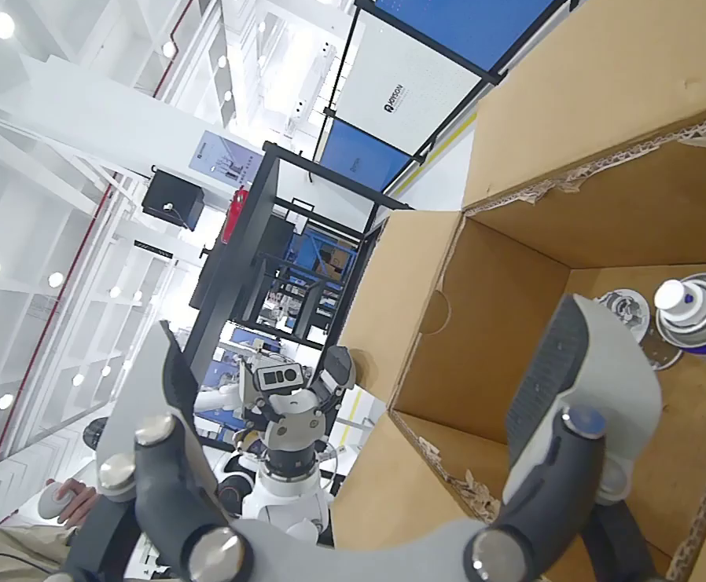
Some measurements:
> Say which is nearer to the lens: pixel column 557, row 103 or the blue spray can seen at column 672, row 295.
blue spray can seen at column 672, row 295
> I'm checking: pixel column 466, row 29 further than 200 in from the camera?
Nope.
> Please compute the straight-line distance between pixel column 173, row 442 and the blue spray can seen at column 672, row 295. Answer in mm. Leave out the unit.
247
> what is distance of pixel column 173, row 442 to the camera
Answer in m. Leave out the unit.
0.084
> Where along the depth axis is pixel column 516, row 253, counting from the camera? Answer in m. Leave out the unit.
0.419
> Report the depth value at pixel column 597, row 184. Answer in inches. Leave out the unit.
9.6
